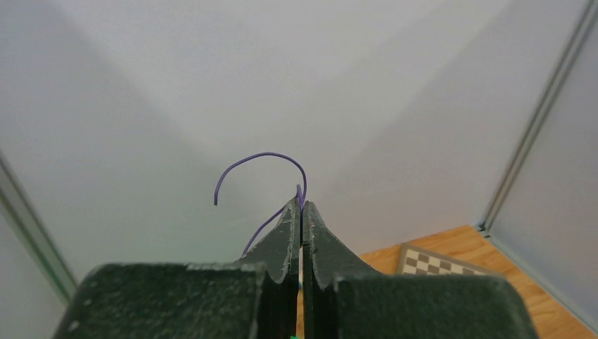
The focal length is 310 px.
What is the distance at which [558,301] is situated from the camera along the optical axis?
85.1 centimetres

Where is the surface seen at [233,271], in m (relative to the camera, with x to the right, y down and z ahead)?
(-0.008, 0.011, 0.035)

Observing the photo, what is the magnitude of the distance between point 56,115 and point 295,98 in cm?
38.5

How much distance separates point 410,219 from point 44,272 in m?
0.88

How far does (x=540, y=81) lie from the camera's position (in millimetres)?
798

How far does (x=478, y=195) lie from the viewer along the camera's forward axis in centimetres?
98.3

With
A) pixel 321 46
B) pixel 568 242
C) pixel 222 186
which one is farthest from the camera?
pixel 568 242

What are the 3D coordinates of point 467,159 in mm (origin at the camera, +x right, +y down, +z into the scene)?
(465, -35, 864)

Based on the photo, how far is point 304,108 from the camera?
60.2cm

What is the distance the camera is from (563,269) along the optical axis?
2.829ft

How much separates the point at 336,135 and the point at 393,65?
0.596 ft

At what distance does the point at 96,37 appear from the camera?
16.80 inches

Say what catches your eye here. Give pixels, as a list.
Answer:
- thin purple cable (266, 154)

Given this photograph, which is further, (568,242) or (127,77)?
(568,242)

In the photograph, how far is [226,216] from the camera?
0.68 meters

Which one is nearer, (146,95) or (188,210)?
(146,95)

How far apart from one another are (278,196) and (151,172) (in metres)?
0.27

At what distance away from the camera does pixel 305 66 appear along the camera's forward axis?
557 millimetres
